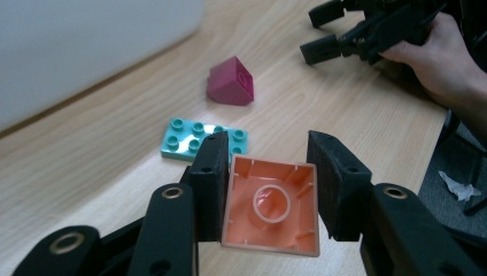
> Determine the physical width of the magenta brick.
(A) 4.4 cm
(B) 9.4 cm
(A)
